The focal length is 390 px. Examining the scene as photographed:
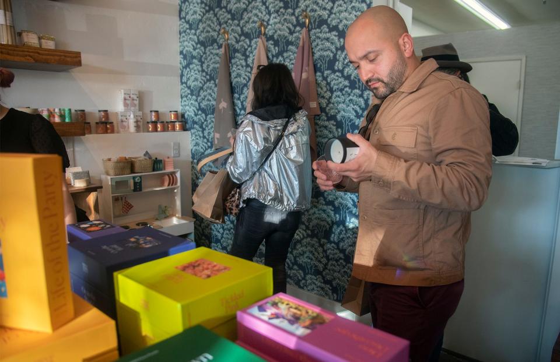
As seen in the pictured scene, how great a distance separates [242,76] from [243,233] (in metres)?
1.52

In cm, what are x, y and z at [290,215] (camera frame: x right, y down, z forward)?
(6, 20, 224)

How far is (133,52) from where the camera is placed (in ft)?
11.0

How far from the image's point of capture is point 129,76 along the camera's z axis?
10.9 ft

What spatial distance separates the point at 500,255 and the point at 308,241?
1.28 metres

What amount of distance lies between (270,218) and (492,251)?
1.21 meters

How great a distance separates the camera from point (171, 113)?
363cm

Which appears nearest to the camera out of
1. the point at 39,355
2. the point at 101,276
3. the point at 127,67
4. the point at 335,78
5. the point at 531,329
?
the point at 39,355

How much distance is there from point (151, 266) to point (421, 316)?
0.85m

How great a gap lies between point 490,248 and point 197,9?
3008mm

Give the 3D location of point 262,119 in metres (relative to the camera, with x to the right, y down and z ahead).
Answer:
(-0.09, -0.33, 2.05)

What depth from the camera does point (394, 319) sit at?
1225 millimetres

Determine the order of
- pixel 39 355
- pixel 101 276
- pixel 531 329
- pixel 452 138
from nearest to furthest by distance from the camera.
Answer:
1. pixel 39 355
2. pixel 101 276
3. pixel 452 138
4. pixel 531 329

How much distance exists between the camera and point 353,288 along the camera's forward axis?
1482 mm

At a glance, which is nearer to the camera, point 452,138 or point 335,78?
point 452,138

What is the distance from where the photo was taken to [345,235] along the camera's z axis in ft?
8.78

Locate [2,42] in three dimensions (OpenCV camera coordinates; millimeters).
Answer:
(-1716, -853, 2379)

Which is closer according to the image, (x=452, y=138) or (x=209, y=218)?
(x=452, y=138)

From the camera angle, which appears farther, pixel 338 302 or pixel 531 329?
pixel 338 302

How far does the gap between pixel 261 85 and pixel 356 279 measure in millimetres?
1195

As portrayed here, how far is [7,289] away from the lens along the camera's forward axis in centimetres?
64

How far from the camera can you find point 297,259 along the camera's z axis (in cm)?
297

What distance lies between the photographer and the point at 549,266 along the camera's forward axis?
196 cm
